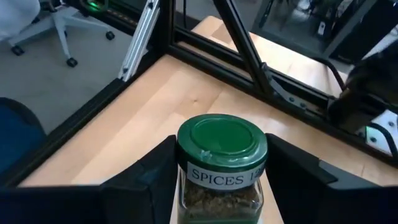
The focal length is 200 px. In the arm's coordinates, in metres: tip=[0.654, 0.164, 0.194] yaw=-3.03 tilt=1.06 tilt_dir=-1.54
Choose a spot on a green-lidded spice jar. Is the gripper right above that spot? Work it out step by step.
Green-lidded spice jar: at (221, 163)
Going straight down, the gripper lands at: (216, 146)
Error right in the image ≈ -0.003 m
Error up in the image ≈ -0.019 m
Image right, in the arm's axes = (cos(yaw), sin(yaw)) = (cos(-3.03), sin(-3.03)) = (-0.994, -0.111)
Image up, in the arm's axes = (-sin(yaw), cos(yaw)) = (0.111, -0.994)
Move = error right × image right + error up × image up = -0.003 × (-0.994, -0.111) + (-0.019) × (0.111, -0.994) = (0.001, 0.019) m
Target = tip + move = (0.654, 0.164) + (0.001, 0.019) = (0.655, 0.183) m
Length of the move = √(0.001² + 0.019²) = 0.019 m
Lined up (within 0.02 m)? 0.019 < 0.02, so yes
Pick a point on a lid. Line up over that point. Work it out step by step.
Lid: at (221, 142)
Going straight down, the gripper lands at: (216, 146)
Error right in the image ≈ -0.002 m
Error up in the image ≈ -0.008 m
Image right, in the arm's axes = (cos(yaw), sin(yaw)) = (cos(-3.03), sin(-3.03)) = (-0.994, -0.111)
Image up, in the arm's axes = (-sin(yaw), cos(yaw)) = (0.111, -0.994)
Move = error right × image right + error up × image up = -0.002 × (-0.994, -0.111) + (-0.008) × (0.111, -0.994) = (0.001, 0.008) m
Target = tip + move = (0.654, 0.164) + (0.001, 0.008) = (0.655, 0.172) m
Length of the move = √(0.001² + 0.008²) = 0.008 m
Already lined up (within 0.02 m)? 0.008 < 0.02, so yes
